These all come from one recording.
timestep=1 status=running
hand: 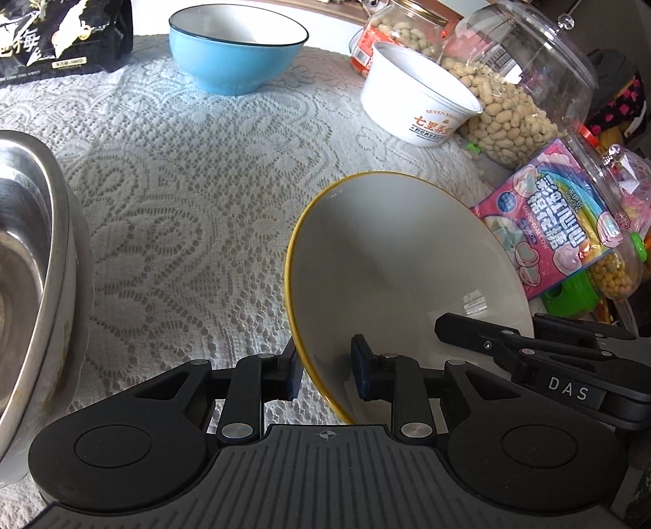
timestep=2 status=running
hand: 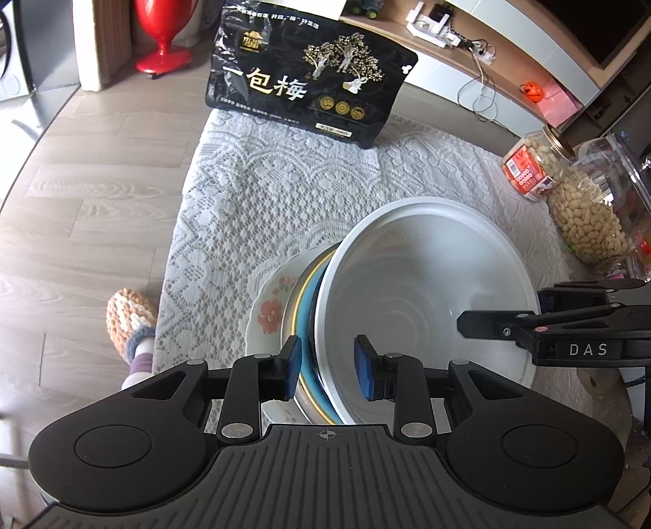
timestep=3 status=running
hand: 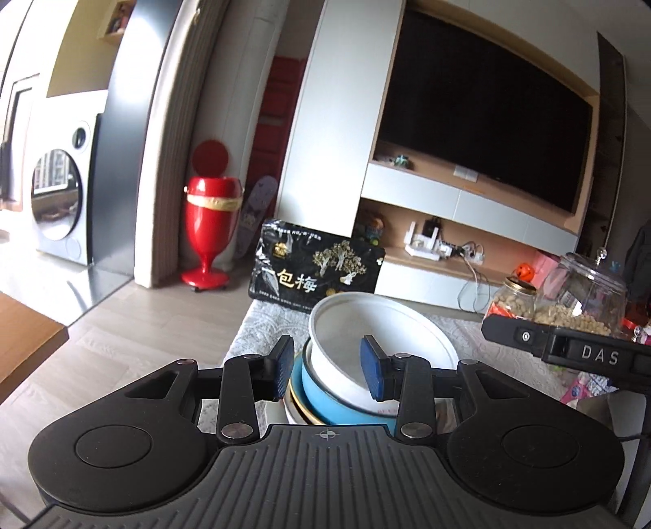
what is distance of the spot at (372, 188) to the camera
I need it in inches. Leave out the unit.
66.0

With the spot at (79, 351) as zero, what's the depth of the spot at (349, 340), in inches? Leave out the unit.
-18.2

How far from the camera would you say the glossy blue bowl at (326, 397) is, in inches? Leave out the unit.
9.2

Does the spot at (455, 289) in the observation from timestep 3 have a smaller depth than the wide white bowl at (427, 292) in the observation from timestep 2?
No

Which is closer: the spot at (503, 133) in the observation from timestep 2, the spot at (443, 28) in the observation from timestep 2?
spot at (443, 28) in the observation from timestep 2

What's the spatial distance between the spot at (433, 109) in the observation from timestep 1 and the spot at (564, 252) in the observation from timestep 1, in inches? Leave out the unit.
7.5

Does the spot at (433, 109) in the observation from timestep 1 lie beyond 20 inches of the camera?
No

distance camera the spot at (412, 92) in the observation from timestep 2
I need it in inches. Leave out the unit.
55.4

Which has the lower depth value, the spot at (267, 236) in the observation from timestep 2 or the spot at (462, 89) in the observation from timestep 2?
spot at (267, 236) in the observation from timestep 2

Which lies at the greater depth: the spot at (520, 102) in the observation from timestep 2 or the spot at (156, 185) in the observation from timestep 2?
spot at (520, 102) in the observation from timestep 2

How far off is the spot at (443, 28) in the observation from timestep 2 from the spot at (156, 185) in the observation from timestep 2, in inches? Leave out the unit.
70.5

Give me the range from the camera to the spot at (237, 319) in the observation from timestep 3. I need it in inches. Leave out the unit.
50.3

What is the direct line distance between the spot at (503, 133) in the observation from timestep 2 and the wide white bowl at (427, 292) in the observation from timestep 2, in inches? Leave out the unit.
80.4

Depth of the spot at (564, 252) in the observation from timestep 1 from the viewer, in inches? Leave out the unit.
8.7

